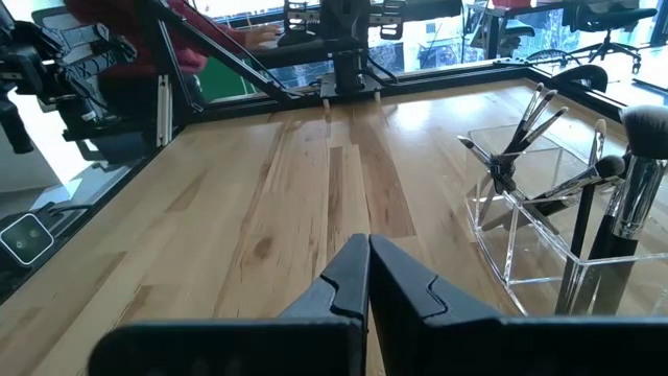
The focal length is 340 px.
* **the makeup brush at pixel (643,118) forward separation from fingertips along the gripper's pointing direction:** 3.1 in
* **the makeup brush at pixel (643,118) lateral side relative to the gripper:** Right
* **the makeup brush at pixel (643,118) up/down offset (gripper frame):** Up by 1.1 in
